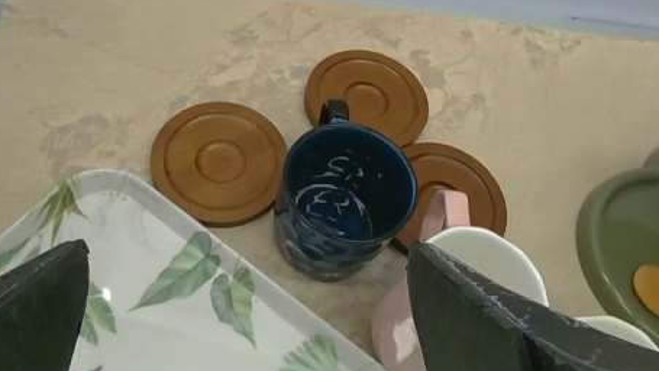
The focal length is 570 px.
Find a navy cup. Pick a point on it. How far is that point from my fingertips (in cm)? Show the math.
Where the fingertips would meet: pixel (245, 254), depth ≈ 14.8 cm
Navy cup: pixel (343, 197), depth ≈ 43.0 cm
Forward = object depth − fingertip depth = 43.0 − 14.8 = 28.2 cm
Right of the fingertips ≈ 5.9 cm
Down from the fingertips ≈ 0.3 cm
Distance = √(forward² + right² + down²) = √(28.2² + 5.9² + 0.3²) = 28.8 cm
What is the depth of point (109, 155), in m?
0.45
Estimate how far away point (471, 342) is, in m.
0.10
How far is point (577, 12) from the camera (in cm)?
60.4
